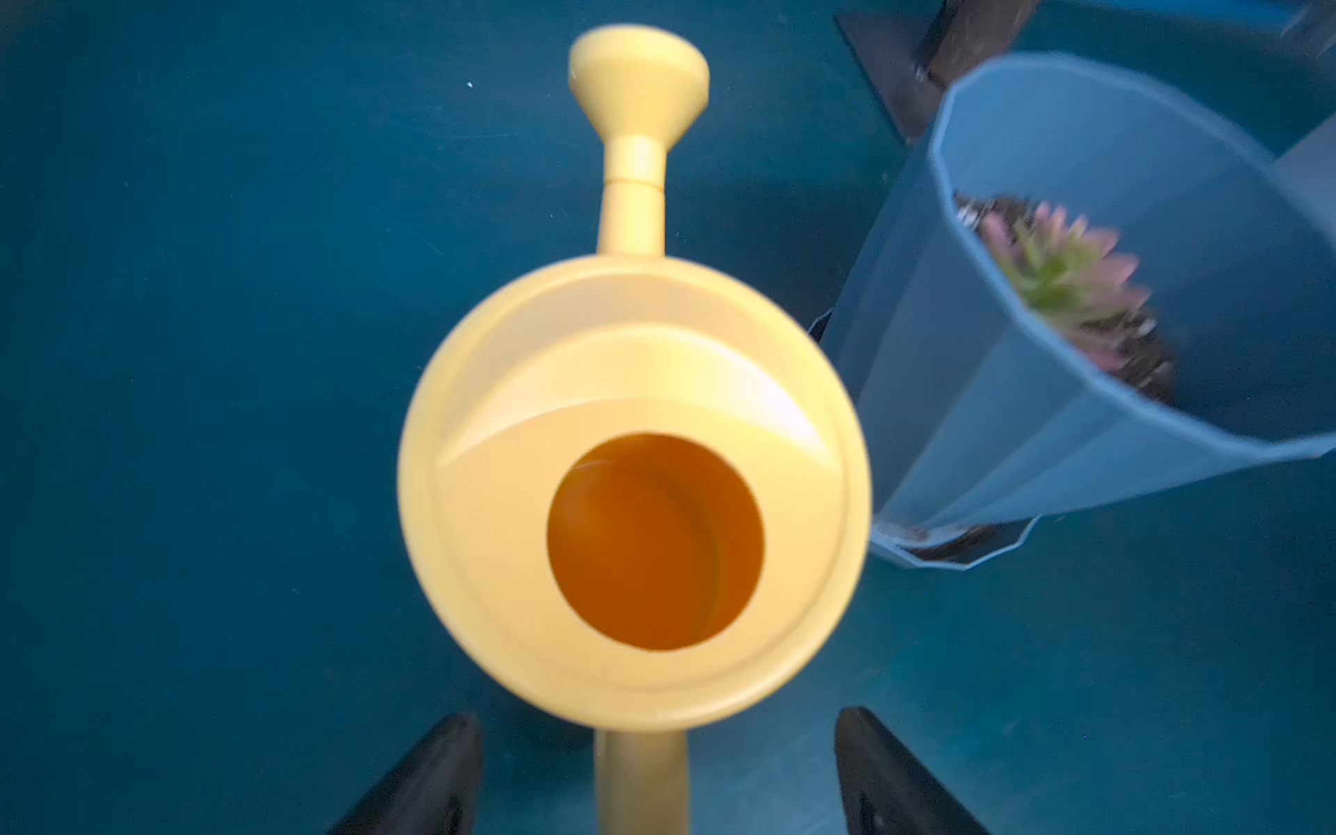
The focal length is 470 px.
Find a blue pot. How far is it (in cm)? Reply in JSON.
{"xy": [1004, 433], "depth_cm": 13.2}
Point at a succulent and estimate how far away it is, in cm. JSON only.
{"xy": [1060, 262], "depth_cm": 14.7}
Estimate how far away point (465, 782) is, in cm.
8.7
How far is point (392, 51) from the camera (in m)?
0.286
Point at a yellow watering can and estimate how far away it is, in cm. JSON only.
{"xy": [628, 430], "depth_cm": 8.7}
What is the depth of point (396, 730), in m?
0.168
